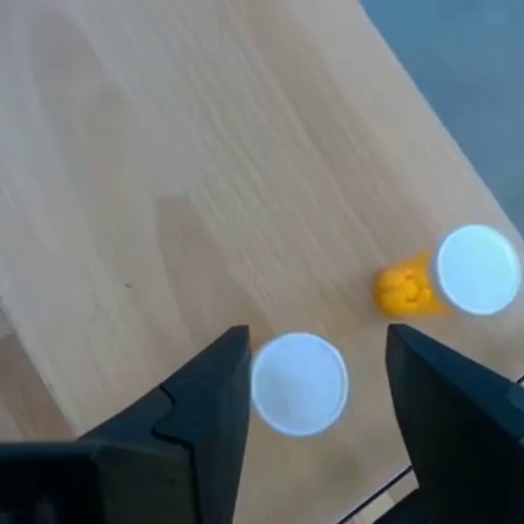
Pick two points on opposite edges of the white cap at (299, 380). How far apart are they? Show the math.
True size ≈ 2.6 cm
Edges: (299, 334), (299, 435)
Apparent size = 435 − 334 = 101 px
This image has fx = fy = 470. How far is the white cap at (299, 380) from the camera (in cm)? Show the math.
Depth = focal length × true size ÷ apparent size = 470 × 2.6 ÷ 101 = 12.1 cm
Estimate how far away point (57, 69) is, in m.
0.19
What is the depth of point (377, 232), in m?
0.20
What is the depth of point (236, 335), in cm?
9.9
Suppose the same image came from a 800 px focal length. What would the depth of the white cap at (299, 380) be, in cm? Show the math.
Depth = focal length × true size ÷ apparent size = 800 × 2.6 ÷ 101 = 20.6 cm
